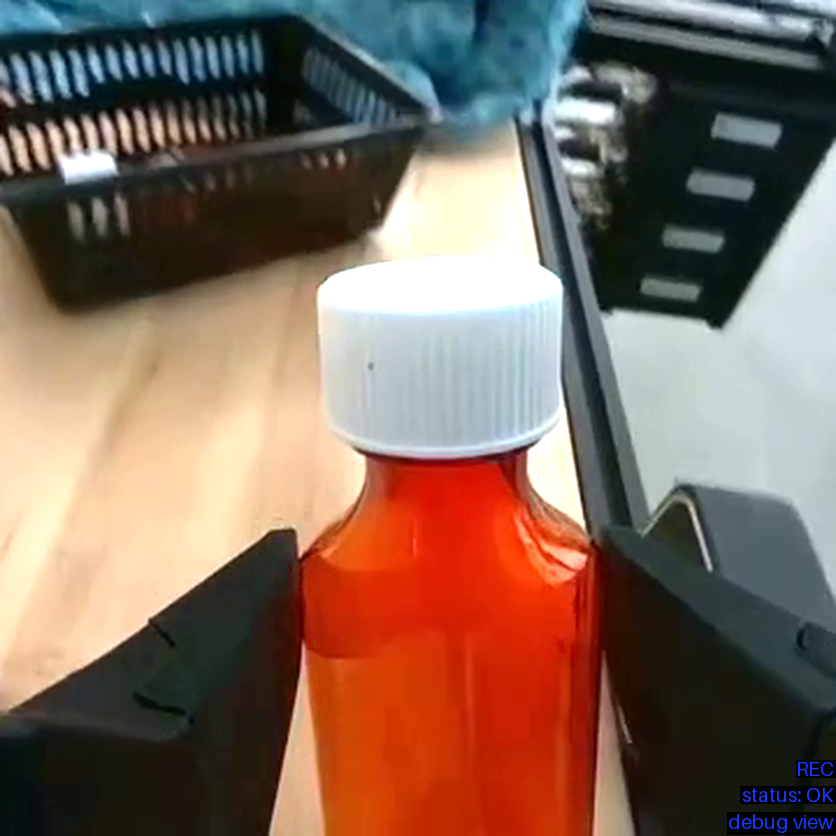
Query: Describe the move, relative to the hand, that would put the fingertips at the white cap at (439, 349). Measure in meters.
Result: left by 0.004; up by 0.034; back by 0.011
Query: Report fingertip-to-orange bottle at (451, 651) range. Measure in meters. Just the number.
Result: 0.018
